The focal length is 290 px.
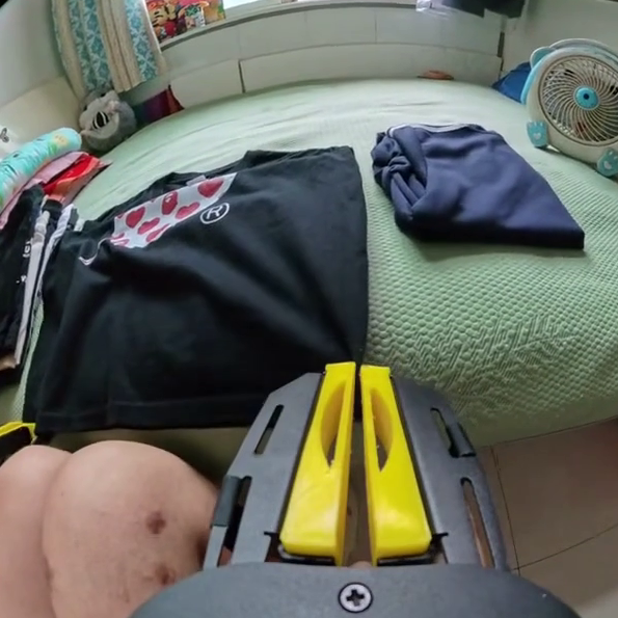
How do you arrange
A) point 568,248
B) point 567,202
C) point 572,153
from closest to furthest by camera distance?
point 568,248 → point 567,202 → point 572,153

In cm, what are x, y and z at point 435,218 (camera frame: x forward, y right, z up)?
(28.1, 12.6, 9.9)

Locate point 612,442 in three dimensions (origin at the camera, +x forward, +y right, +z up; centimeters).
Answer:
(47.6, 88.8, -34.4)

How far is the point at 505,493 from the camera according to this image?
0.497 meters

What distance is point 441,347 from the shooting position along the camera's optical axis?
231 mm

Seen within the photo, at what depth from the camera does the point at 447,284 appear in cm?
26.1

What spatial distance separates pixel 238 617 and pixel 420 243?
0.330 m

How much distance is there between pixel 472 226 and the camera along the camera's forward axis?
0.923 feet

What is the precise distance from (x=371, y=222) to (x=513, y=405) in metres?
0.258

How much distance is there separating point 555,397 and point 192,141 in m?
1.063

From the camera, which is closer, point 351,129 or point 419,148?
point 419,148

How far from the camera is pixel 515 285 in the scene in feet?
0.817

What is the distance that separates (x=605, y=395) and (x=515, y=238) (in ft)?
0.685

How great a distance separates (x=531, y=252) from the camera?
0.281 meters

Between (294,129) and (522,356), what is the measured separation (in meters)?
0.694

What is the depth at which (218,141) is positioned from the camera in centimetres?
73.1

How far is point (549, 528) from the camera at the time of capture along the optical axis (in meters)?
0.401

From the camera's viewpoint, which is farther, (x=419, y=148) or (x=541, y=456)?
(x=541, y=456)

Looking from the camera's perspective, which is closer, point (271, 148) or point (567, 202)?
point (567, 202)

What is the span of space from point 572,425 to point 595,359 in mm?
81

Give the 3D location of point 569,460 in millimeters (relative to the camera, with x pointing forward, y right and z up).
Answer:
(494, 699, -377)

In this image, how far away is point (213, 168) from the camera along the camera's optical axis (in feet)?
1.905

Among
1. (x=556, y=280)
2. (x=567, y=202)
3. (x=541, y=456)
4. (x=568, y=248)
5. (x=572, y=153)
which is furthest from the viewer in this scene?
(x=541, y=456)
